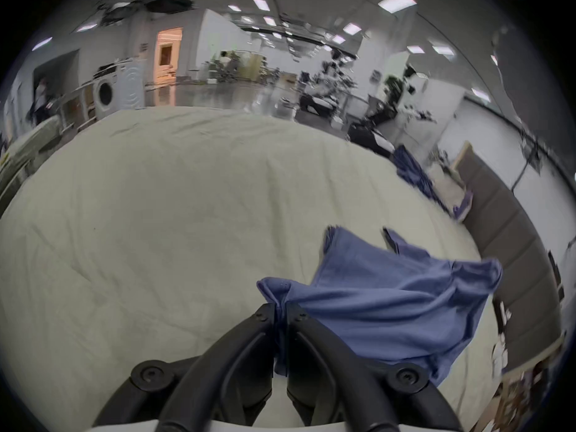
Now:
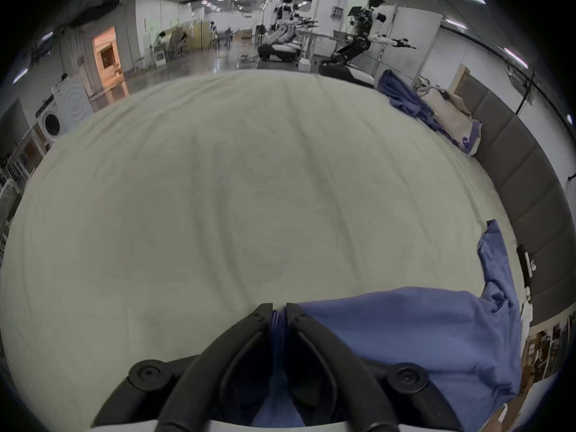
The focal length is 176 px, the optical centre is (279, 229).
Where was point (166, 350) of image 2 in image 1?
[241, 255]
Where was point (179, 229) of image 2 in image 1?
[261, 203]
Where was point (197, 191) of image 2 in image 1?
[271, 190]
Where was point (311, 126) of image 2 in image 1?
[336, 177]
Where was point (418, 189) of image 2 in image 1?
[395, 227]
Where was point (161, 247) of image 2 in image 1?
[250, 208]
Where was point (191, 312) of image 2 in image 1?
[263, 239]
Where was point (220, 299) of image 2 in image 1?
[281, 238]
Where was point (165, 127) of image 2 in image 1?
[246, 146]
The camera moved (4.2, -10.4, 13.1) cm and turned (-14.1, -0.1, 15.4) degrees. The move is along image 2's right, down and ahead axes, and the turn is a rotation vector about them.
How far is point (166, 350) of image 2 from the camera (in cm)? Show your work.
In image 1: (241, 255)
Lens distortion: too large to triangulate
Depth by eye ≈ 9.6 cm
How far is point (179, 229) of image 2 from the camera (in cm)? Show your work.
In image 1: (261, 203)
Lens distortion: too large to triangulate
Depth by eye ≈ 14.5 cm
